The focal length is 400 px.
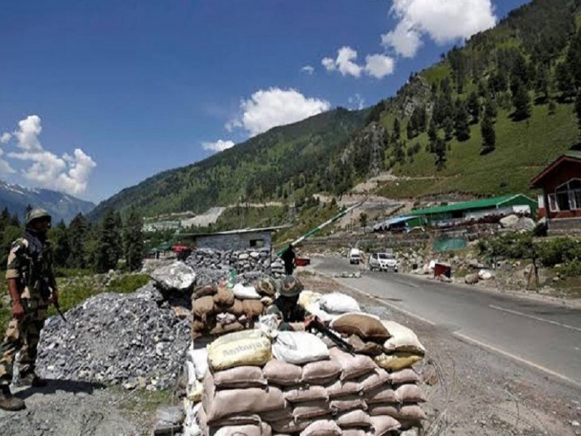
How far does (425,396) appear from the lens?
23.0ft

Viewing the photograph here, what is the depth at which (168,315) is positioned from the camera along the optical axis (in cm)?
1033

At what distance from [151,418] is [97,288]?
24313 mm

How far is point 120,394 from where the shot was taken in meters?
7.15

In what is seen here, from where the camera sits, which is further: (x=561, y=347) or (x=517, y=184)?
(x=517, y=184)

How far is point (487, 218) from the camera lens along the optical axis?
42.3 meters

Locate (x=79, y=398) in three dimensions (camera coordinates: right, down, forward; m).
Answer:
(-3.42, 2.93, 6.43)

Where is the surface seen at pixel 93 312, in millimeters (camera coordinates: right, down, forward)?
(-5172, 2468, 10404)

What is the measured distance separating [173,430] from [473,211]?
54205mm

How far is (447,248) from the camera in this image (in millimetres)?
34670

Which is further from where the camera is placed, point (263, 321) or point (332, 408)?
point (263, 321)

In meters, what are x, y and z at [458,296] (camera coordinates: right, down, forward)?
(7.78, 3.66, 18.98)

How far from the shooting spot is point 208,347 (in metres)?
4.78

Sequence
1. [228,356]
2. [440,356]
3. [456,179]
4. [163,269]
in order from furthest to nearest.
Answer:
[456,179] → [163,269] → [440,356] → [228,356]

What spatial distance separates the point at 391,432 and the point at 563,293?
16.2m

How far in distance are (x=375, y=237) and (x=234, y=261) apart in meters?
34.1

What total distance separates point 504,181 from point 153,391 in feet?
227

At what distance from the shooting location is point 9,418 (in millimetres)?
5480

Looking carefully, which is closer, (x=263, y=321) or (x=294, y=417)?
(x=294, y=417)

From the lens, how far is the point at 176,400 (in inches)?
278

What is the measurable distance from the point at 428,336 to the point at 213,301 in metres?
7.07

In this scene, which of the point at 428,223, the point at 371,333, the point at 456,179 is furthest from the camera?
the point at 456,179

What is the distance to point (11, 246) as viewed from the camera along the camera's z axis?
6.22 metres
